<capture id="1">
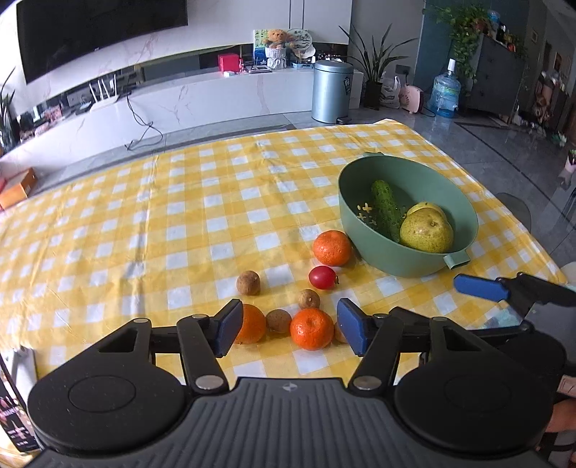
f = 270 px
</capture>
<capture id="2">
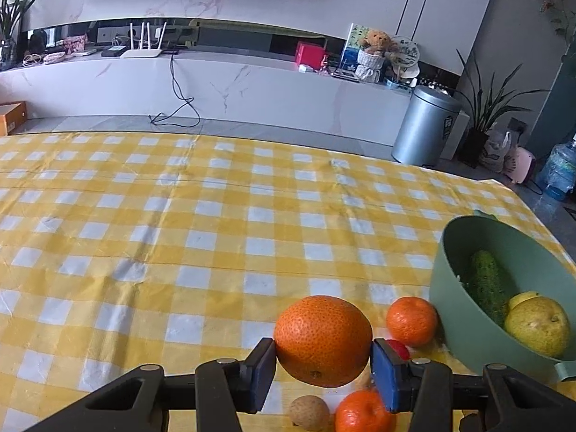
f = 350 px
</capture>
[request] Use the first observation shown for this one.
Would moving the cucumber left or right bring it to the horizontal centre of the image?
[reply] left
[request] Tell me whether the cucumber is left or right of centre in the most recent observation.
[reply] right
